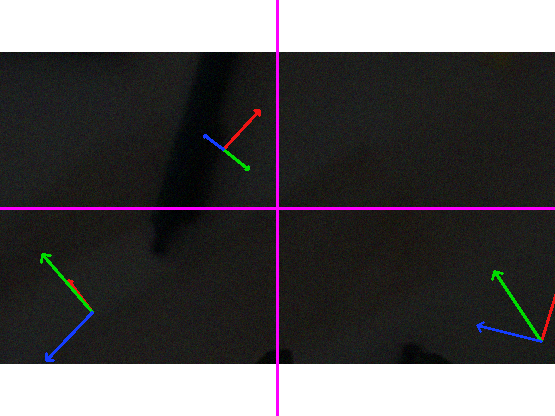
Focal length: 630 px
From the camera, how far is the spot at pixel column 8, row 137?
22.3 centimetres

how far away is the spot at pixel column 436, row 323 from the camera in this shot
19.8 centimetres

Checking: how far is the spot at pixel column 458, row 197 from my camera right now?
19.1 centimetres

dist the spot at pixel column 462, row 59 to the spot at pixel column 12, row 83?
14.7 centimetres

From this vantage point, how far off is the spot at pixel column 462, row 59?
18.6 centimetres

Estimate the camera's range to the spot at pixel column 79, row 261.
22.4 centimetres

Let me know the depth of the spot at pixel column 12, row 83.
22.0 centimetres

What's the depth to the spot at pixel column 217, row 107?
20.0 centimetres

